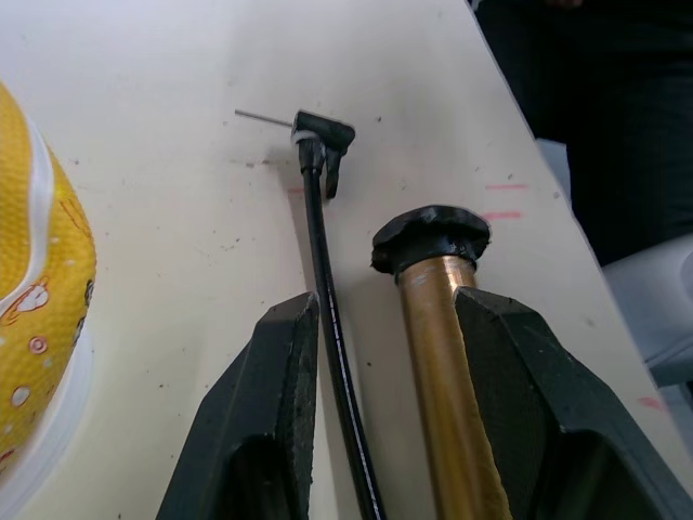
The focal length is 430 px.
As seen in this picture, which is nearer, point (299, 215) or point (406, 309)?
point (406, 309)

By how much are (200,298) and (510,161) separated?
17.5 cm

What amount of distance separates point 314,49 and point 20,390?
0.260 m

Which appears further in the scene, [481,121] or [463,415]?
[481,121]

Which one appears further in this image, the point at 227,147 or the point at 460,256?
the point at 227,147

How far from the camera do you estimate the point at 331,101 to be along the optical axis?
251 millimetres

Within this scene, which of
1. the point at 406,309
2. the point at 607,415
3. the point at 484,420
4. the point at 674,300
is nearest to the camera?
the point at 607,415

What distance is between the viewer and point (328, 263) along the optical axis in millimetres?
173

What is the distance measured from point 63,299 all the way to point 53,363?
0.61 inches

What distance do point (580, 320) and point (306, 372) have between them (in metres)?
0.145

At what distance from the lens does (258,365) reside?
2.71 inches

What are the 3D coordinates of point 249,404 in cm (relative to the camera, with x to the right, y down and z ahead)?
(-1.4, 2.1, 6.2)

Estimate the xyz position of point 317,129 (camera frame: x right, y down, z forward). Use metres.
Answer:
(-0.013, -0.060, 0.196)

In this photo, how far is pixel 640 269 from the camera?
33.7cm

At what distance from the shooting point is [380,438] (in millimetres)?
136

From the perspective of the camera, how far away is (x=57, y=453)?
135mm

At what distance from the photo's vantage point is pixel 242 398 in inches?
2.50

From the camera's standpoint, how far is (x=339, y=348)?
151mm

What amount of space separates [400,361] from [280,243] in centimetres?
7.2

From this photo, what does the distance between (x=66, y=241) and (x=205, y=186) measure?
102 millimetres

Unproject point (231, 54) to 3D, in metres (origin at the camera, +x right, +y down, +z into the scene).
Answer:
(-0.074, -0.133, 0.273)

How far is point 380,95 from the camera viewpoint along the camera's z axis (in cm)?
25.8

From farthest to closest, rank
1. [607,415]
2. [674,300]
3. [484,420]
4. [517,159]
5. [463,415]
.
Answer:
[674,300]
[517,159]
[463,415]
[484,420]
[607,415]
